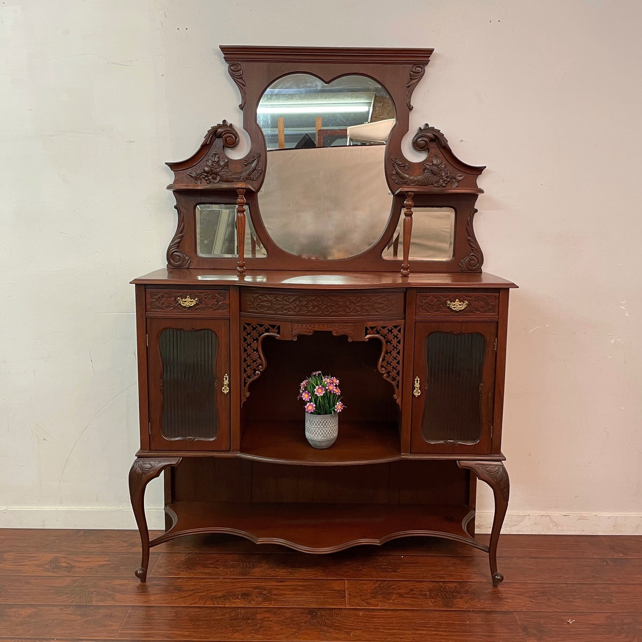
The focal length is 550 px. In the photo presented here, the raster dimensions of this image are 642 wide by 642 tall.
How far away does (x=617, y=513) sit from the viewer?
2635mm

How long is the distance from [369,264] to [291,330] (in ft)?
1.80

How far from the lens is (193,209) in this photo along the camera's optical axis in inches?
95.5

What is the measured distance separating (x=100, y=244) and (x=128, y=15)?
98cm

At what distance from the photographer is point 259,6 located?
2344 millimetres

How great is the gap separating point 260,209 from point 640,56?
5.78ft

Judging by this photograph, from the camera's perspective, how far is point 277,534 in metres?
2.33

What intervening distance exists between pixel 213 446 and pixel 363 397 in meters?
0.72

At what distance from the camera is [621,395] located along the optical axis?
2.57m

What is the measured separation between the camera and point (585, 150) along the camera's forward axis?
243cm

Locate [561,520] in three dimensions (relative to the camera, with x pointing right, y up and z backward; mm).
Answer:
(1140, -947, -2623)

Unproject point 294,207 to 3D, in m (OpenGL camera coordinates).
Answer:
(-0.11, 0.50, -2.42)

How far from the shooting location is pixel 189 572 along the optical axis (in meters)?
2.29

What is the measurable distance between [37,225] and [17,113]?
0.48 m

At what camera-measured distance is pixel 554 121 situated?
7.91 feet

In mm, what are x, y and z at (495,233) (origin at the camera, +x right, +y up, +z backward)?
(775, 388, -2467)

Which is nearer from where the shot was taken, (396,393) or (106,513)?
(396,393)

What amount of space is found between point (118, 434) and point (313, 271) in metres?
1.20

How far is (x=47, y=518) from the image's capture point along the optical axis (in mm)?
2611
